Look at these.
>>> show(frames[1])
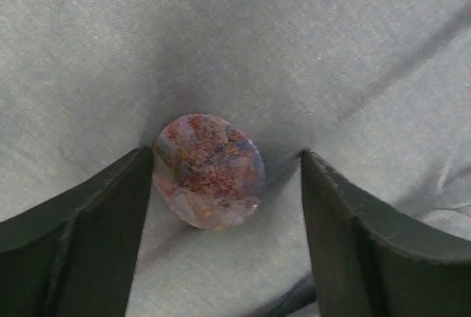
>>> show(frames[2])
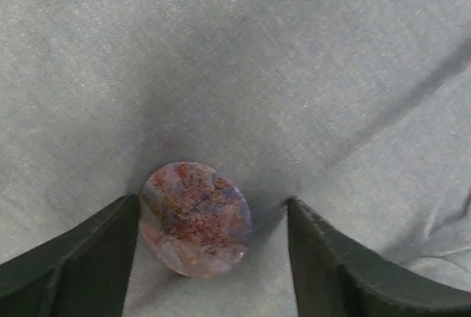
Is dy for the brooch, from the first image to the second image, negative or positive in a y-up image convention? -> negative
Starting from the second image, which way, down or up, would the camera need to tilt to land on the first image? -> down
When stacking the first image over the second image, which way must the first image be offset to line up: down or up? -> down
